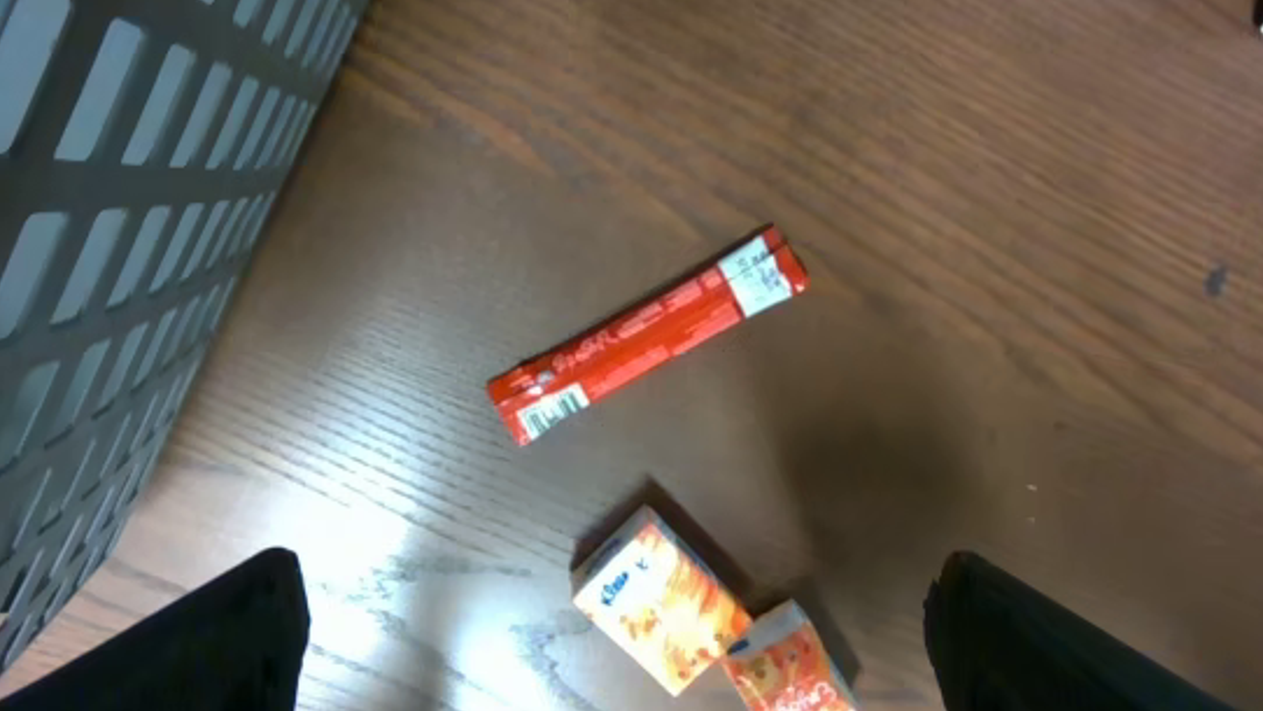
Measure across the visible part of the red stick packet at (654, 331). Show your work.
Real size ≈ 15.7 cm
Edges: (501, 416), (793, 255)
Apparent size = √((793 − 501)² + (416 − 255)²) = 333 px
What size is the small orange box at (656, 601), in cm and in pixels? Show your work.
Real size ≈ 7.8 cm
Edges: (604, 546), (713, 661)
Apparent size = √((713 − 604)² + (661 − 546)²) = 158 px
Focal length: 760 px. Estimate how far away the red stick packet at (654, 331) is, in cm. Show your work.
Distance from the camera = focal length × real size ÷ apparent size = 760 × 15.7 ÷ 333 = 35.8 cm
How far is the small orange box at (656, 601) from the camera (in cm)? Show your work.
Distance from the camera = focal length × real size ÷ apparent size = 760 × 7.8 ÷ 158 = 37.5 cm
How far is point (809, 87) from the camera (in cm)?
35.4
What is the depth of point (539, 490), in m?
0.37
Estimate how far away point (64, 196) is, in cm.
13.4
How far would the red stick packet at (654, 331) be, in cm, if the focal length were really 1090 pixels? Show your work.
Distance from the camera = focal length × real size ÷ apparent size = 1090 × 15.7 ÷ 333 = 51.4 cm
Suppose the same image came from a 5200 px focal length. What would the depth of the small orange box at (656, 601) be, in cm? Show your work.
Distance from the camera = focal length × real size ÷ apparent size = 5200 × 7.8 ÷ 158 = 256.7 cm
